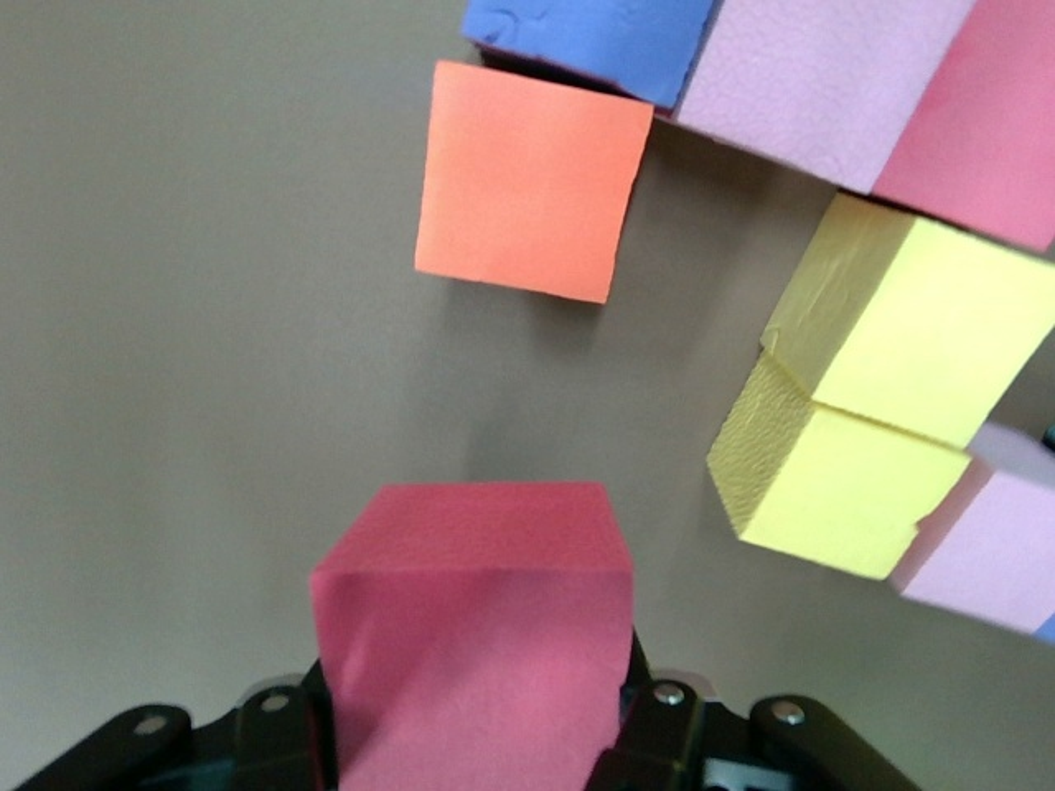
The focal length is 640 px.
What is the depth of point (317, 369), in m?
0.282
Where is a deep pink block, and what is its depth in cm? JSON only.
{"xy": [973, 160], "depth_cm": 17.7}
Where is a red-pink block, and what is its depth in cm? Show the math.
Position in the image: (473, 602)
Edges: (318, 636), (630, 636)
Size in the image = 630 - 318 = 312 px
Physical size ~ 5.7 cm
Depth = focal length * physical size / size in the image = 640 * 5.7 / 312 = 11.7 cm
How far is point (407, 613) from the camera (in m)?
0.119
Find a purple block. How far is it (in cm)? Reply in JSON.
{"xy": [808, 83], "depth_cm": 16.9}
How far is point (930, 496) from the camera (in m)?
0.229
